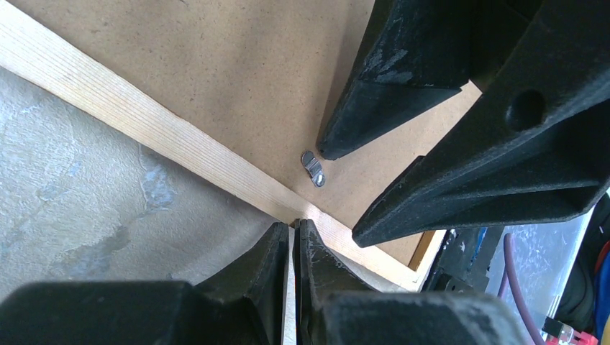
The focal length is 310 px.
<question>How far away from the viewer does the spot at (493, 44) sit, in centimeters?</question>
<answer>Maybe 11.5 cm.</answer>
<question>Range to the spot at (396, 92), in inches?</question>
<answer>Roughly 5.2 in from the viewpoint.</answer>
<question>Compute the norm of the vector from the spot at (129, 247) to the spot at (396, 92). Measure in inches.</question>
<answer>approx 5.0 in</answer>
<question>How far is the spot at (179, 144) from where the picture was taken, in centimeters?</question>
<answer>Around 10.7 cm.</answer>
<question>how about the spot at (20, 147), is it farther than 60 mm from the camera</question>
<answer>yes</answer>
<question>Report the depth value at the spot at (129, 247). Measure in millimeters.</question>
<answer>Somewhere near 121 mm.</answer>
